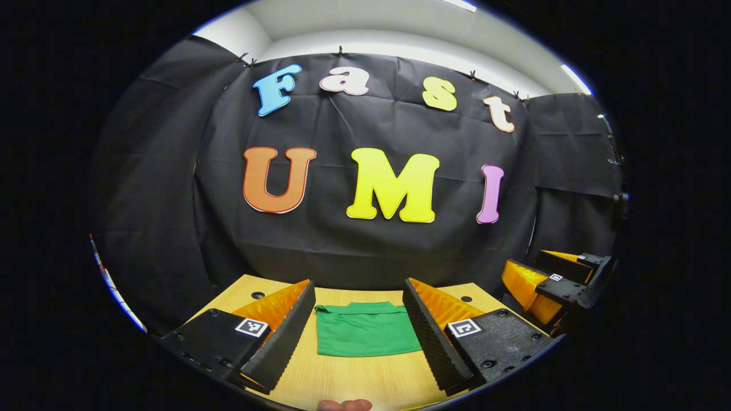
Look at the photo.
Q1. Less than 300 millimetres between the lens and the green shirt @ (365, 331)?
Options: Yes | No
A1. No

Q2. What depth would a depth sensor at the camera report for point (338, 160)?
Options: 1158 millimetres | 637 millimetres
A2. 637 millimetres

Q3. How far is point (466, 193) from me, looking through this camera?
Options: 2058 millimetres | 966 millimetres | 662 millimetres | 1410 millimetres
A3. 662 millimetres

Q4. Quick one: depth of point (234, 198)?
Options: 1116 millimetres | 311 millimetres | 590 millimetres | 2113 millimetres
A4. 590 millimetres

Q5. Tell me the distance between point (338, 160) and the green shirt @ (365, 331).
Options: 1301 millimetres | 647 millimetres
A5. 647 millimetres

